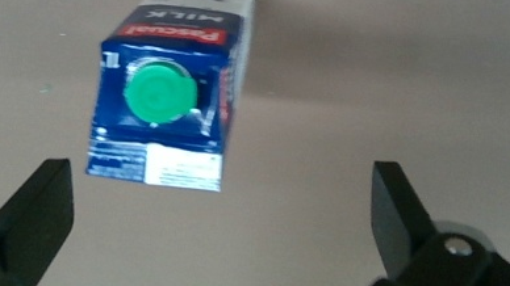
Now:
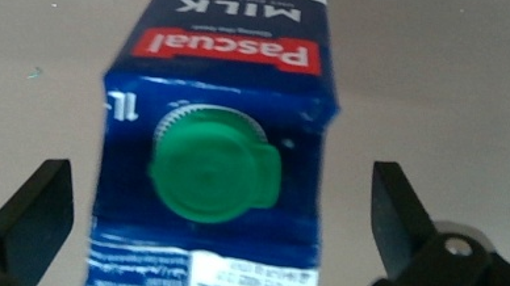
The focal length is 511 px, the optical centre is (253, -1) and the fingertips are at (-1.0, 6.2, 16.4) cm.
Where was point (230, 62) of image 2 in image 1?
[172, 38]
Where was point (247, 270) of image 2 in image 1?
[181, 157]
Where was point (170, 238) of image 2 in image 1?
[135, 136]
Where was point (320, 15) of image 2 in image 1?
[234, 20]
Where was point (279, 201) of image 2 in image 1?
[195, 112]
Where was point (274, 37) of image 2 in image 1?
[200, 28]
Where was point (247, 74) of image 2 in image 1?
[181, 44]
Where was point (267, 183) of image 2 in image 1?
[189, 101]
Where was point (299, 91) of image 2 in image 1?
[209, 52]
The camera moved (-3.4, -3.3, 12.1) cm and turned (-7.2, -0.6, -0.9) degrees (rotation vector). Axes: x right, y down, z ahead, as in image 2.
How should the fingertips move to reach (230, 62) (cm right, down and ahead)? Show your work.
Match in image 1: (172, 38)
Lens distortion: small
Corrected for the turn = (172, 38) rotated by (7.2, 0.6, 0.9) degrees = (178, -28)
Parallax in y = -28 - 62 = -90 px
Pixels from centre = -28 - (-1) = -27 px
Depth = (focal length * move down - pixels from centre * move ahead) / parallax = (511 * (-3.3) - (-27) * 12.1) / (-90) = (-1686.3 - (-326.7)) / (-90) = -1359.6 / (-90) = 15.1 cm
Right of the camera = (x - centre x) * depth / focal length = (230 - 253) * 15.1 / 511 = -0.7 cm
Down from the camera = (y - centre y) * depth / focal length = (62 - (-1)) * 15.1 / 511 = 1.9 cm
Offset = (right, down, depth) - fingertips = (-0.7, 1.9, 15.1) - (-1.0, 6.2, 16.4) = (0.3, -4.3, -1.3) cm
If I closed now, would that point be between the fingertips? no
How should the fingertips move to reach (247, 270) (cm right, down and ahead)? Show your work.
Match in image 1: (181, 157)
Lens distortion: small
Corrected for the turn = (181, 157) rotated by (7.2, 0.6, 0.9) degrees = (187, 88)
Parallax in y = 88 - 270 = -182 px
Pixels from centre = 88 - (-1) = 89 px
Depth = (focal length * move down - pixels from centre * move ahead) / parallax = (511 * (-3.3) - 89 * 12.1) / (-182) = (-1686.3 - 1076.9) / (-182) = -2763.2 / (-182) = 15.2 cm
Right of the camera = (x - centre x) * depth / focal length = (247 - 253) * 15.2 / 511 = -0.2 cm
Down from the camera = (y - centre y) * depth / focal length = (270 - (-1)) * 15.2 / 511 = 8.1 cm
Offset = (right, down, depth) - fingertips = (-0.2, 8.1, 15.2) - (-1.0, 6.2, 16.4) = (0.8, 1.9, -1.2) cm
If I closed now, would that point be between the fingertips? no
